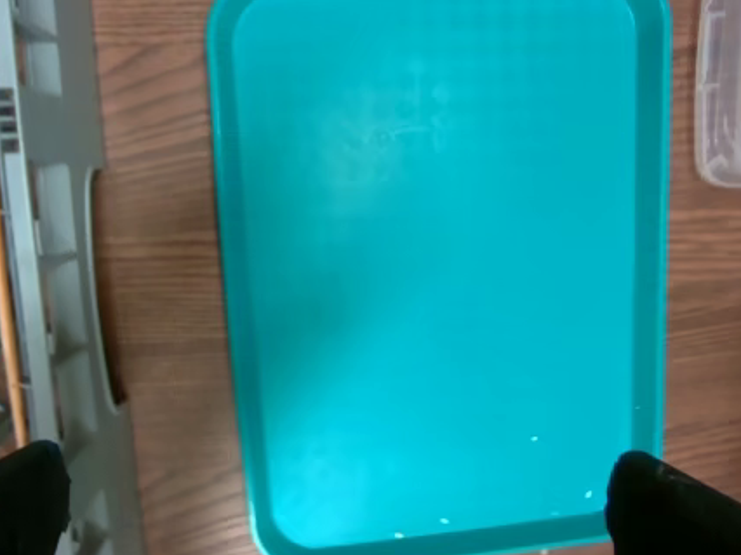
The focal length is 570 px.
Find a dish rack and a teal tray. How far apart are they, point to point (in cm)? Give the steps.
Dish rack: pixel (65, 220), depth ≈ 30.4 cm
Teal tray: pixel (444, 220), depth ≈ 38.6 cm
Offset across the image ≈ 21.9 cm
Depth offset = 38.6 - 30.4 = 8.2 cm
Distance = sqrt(offset across the image^2 + depth offset^2) = sqrt(21.9^2 + 8.2^2) = 23.4 cm
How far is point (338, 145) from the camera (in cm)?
37.1
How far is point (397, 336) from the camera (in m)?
0.394
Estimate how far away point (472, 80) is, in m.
0.375
